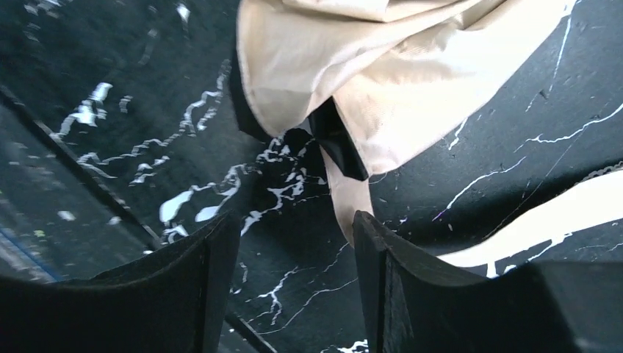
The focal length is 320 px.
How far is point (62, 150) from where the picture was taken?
170 mm

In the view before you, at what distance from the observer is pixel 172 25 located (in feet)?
0.48

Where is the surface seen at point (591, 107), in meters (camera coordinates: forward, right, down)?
(0.147, 0.130, -0.034)

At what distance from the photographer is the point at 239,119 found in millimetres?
157

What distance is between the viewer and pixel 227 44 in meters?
0.15

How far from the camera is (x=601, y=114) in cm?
14.8

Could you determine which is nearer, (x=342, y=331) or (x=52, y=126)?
(x=52, y=126)

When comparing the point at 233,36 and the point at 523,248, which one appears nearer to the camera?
the point at 233,36

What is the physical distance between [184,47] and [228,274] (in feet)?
0.35

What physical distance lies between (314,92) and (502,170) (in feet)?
0.39

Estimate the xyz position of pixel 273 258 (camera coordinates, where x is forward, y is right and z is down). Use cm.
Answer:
(18.2, -2.2, 4.5)

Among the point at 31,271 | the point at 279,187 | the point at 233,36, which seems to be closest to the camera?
the point at 233,36

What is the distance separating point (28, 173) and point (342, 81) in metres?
0.19

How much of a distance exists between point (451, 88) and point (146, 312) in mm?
115

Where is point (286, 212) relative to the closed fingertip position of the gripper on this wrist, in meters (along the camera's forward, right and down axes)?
(0.023, -0.006, 0.000)

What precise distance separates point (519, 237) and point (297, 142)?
0.13 metres

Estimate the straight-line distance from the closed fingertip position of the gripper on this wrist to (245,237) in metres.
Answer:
0.04

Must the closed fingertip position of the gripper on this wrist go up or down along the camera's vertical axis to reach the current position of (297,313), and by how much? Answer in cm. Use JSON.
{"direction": "down", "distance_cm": 6.4}

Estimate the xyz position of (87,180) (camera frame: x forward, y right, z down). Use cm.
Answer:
(17.5, -12.5, 0.0)

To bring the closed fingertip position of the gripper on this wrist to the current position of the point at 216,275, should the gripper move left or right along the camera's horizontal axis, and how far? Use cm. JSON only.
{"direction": "left", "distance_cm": 2.6}

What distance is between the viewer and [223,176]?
6.60 inches

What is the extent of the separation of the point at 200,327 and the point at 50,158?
5.70 inches

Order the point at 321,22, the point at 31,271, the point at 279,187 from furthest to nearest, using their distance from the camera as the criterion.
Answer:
the point at 31,271 → the point at 279,187 → the point at 321,22

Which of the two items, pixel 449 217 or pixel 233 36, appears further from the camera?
pixel 449 217

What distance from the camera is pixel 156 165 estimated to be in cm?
16.8

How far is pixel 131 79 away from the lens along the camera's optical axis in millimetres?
154

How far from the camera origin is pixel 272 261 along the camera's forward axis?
183 mm
